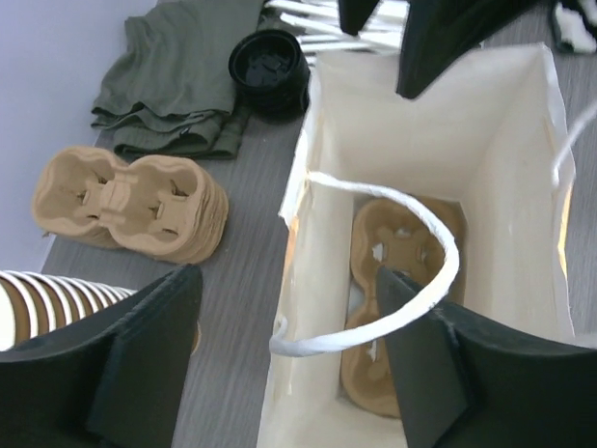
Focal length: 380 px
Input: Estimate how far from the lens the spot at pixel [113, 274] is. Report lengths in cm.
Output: 50.0
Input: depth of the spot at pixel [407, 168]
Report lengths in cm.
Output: 32.6
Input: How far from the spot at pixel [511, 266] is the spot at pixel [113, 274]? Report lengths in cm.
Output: 46.8
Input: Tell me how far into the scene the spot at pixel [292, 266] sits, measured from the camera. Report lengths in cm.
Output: 19.5
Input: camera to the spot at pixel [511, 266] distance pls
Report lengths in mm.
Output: 217
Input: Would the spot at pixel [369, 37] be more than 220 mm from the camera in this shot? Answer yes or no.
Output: yes
